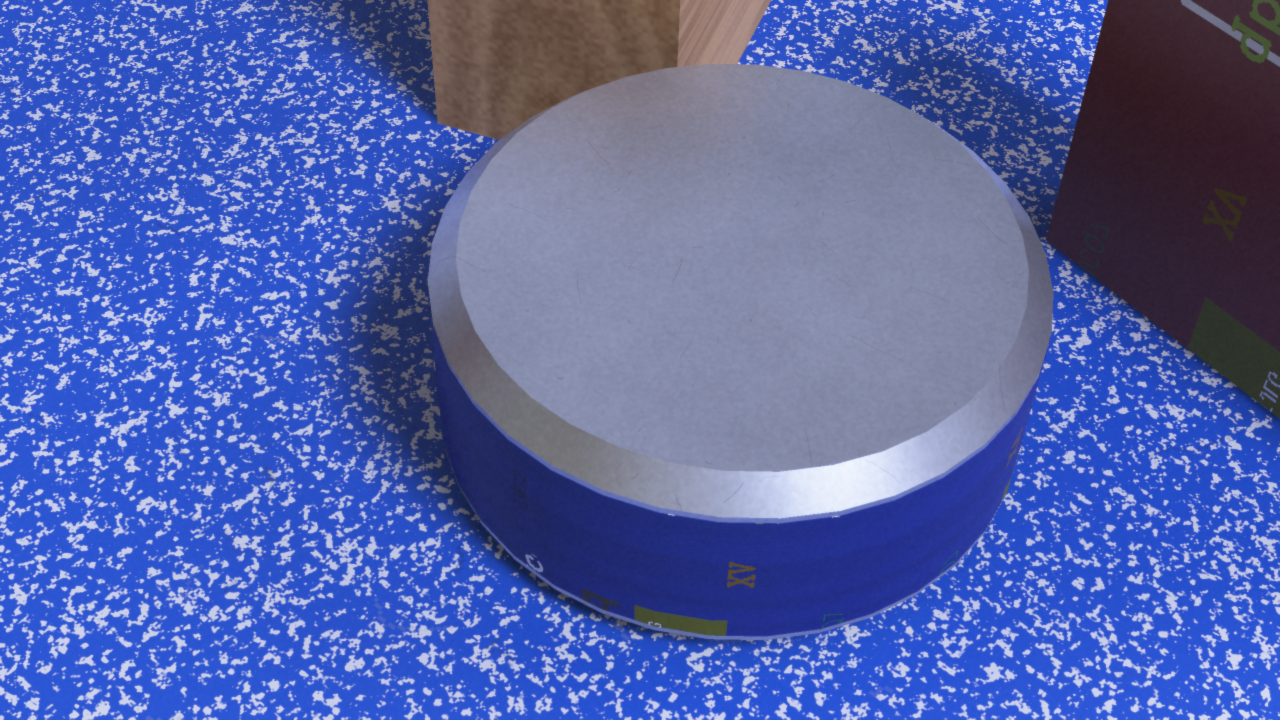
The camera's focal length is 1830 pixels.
Q1. Is the can at (736, 348) more than 33 centimeters from where the picture was taken? Return a boolean.
A1. false

Q2. Is the surface at (867, 359) more than 40 centimeters from where the picture was taken? Return a boolean.
A2. false

Q3. Is the surface at (914, 290) more than 60 centimeters from where the picture was taken? Return a boolean.
A3. false

Q4. Is the surface at (777, 103) more than 40 centimeters from where the picture was taken? Return a boolean.
A4. false

Q5. Is the surface at (545, 128) more than 10 centimeters from where the picture was taken? Return a boolean.
A5. true

Q6. Is the surface at (431, 429) more than 10 centimeters from where the picture was taken? Return a boolean.
A6. true

Q7. The surface at (438, 590) — depth? Reply in plain English.
A7. Depth: 25.1 centimeters.

Q8. how far apart the can at (736, 348) and the surface at (438, 590)
Reply in plain English.
A8. It's about 5.4 centimeters.

